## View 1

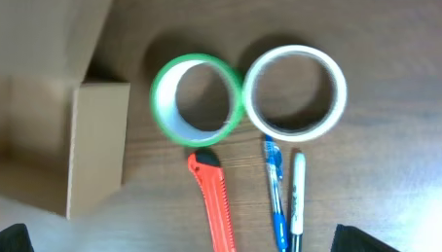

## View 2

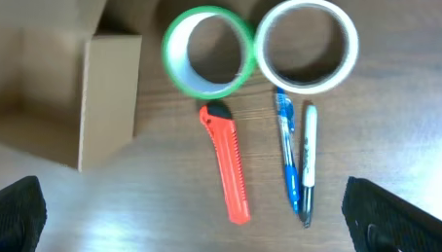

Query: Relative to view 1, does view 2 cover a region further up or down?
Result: Down
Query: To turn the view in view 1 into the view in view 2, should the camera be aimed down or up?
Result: Down
